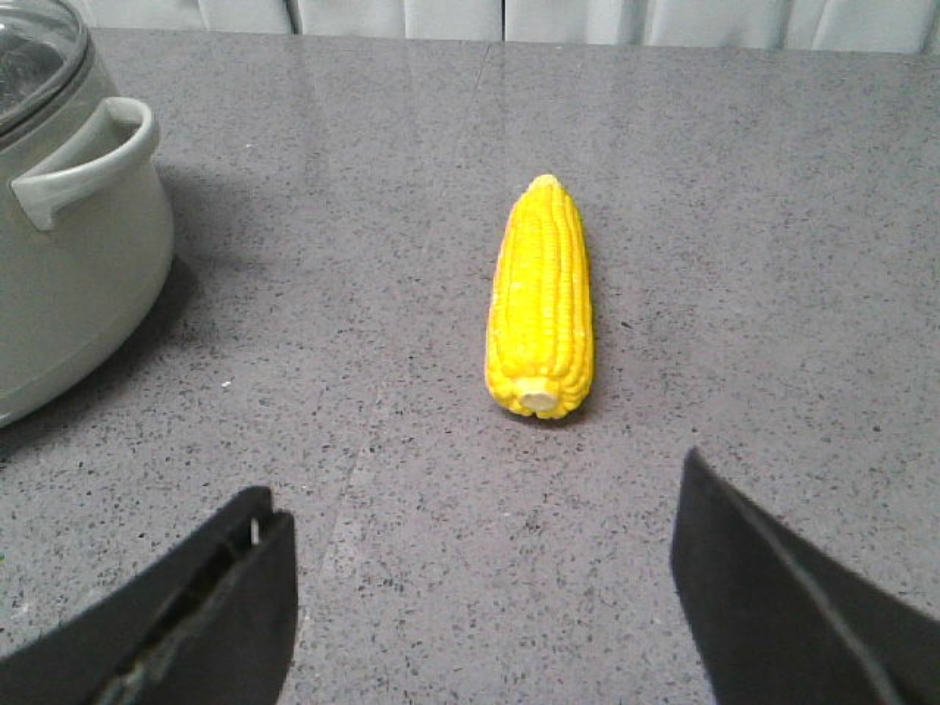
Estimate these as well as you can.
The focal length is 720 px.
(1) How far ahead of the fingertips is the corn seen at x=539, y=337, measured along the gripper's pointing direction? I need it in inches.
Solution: Roughly 8.3 in
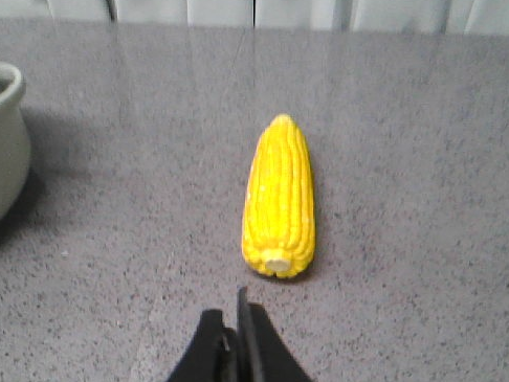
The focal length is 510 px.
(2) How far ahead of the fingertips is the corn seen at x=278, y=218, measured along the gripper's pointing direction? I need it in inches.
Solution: Roughly 9.0 in
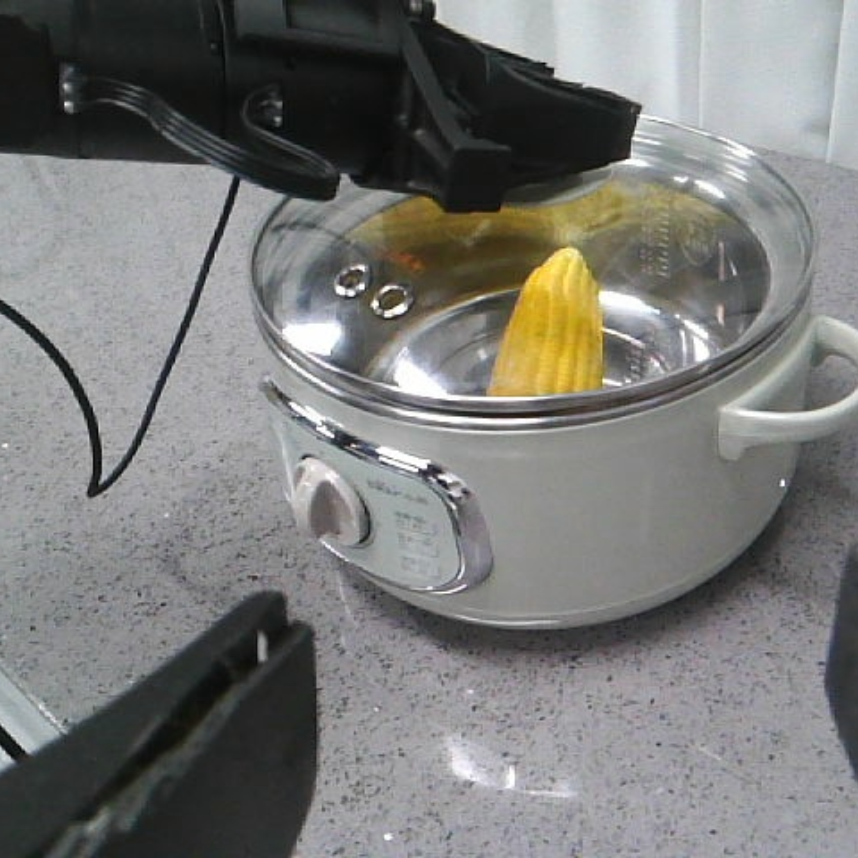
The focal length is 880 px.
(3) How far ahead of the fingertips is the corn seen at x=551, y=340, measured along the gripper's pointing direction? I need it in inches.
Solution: Roughly 11.2 in
